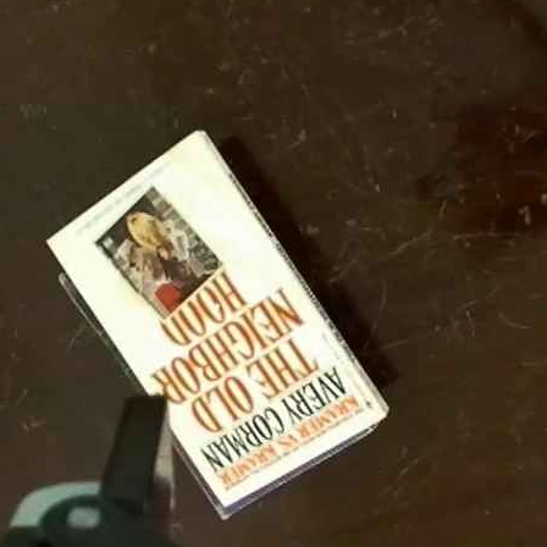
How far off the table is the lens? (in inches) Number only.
19.4

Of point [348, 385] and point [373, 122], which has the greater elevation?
point [348, 385]

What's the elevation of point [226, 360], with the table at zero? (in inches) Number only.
1.9

